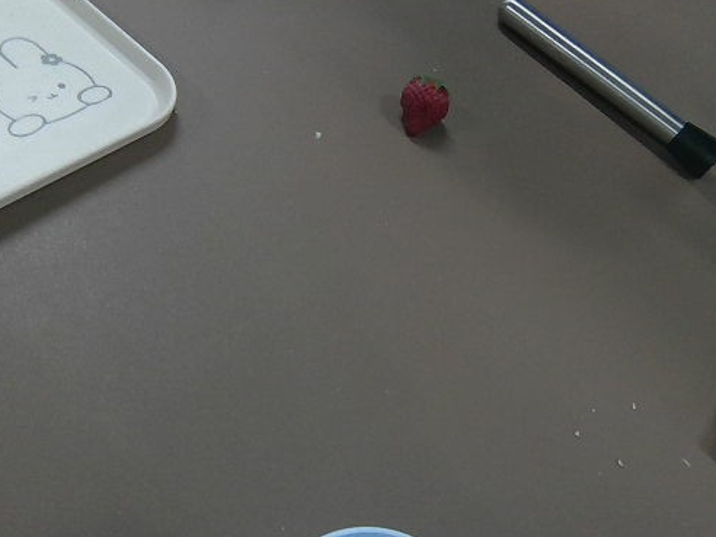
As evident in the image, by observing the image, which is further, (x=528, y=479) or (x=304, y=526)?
(x=528, y=479)

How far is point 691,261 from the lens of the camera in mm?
450

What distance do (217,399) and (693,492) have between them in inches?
9.75

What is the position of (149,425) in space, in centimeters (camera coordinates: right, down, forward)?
(-8.7, 6.5, 28.4)

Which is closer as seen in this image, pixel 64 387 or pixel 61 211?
pixel 64 387

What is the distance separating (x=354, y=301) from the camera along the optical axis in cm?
34.9

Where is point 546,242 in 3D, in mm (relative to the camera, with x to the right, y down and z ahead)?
(117, -16, 418)

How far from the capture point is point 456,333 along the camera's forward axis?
35.8 centimetres

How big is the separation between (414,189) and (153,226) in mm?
154

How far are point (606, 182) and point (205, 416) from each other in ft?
1.058

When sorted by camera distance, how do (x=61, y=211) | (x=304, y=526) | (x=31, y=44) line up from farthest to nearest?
(x=31, y=44) → (x=61, y=211) → (x=304, y=526)

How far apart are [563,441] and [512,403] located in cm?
3.1

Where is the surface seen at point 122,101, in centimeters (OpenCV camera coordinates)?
(-12.9, -9.2, 37.4)

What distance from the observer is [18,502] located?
25.4 centimetres

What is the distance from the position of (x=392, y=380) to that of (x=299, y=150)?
150 mm

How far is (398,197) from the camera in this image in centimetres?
40.1

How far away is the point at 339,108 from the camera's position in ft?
1.406

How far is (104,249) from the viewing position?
12.73 inches

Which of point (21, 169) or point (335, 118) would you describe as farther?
point (335, 118)

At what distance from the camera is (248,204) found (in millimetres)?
364

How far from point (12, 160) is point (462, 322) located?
0.240 meters

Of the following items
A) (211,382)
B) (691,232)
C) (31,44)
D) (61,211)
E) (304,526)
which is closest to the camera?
(304,526)

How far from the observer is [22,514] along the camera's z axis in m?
0.253
